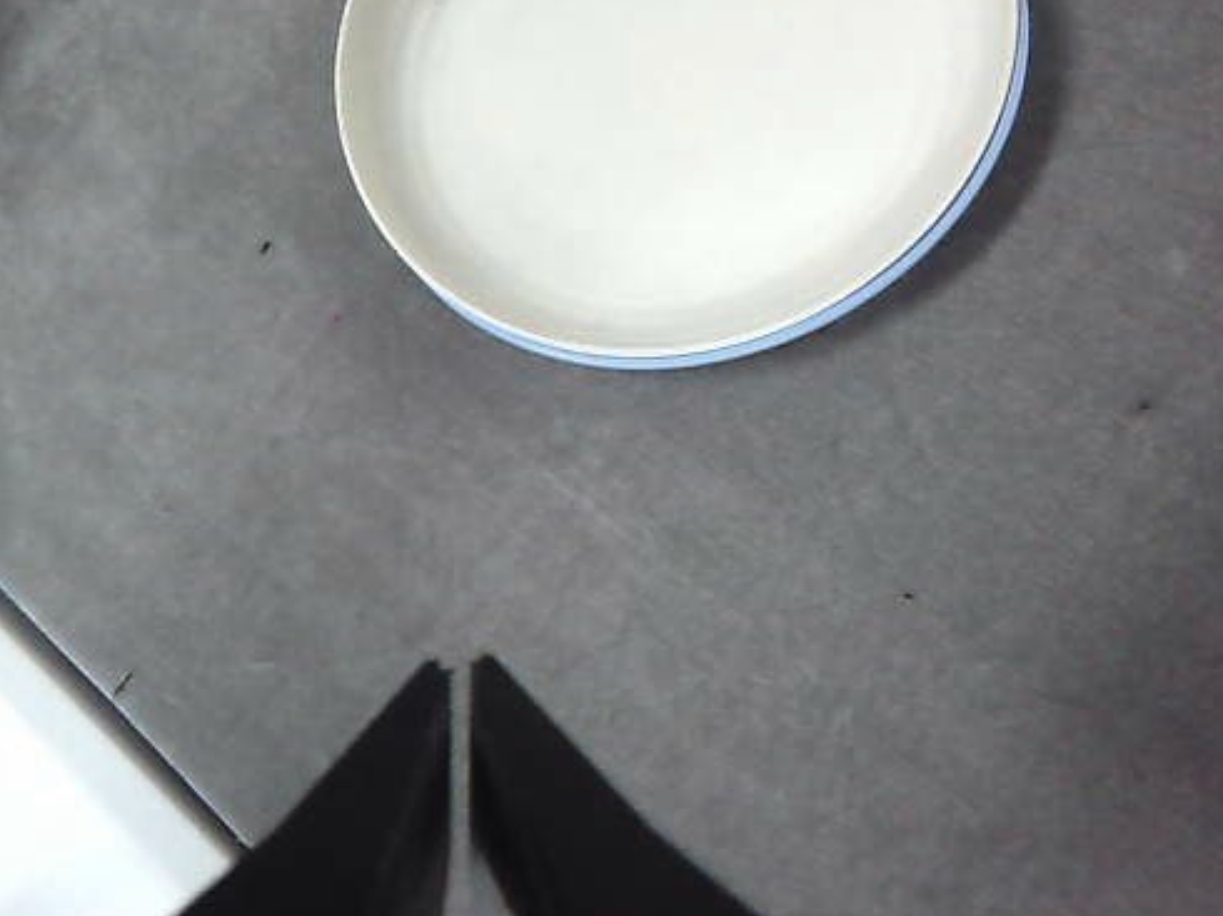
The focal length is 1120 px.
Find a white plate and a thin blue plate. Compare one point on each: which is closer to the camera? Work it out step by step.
White plate: pixel (682, 81), depth ≈ 36.4 cm
Thin blue plate: pixel (832, 313), depth ≈ 31.0 cm
Depths: 31.0 < 36.4
Answer: thin blue plate
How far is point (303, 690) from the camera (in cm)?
35.1
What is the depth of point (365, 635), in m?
0.35
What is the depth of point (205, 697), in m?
0.36
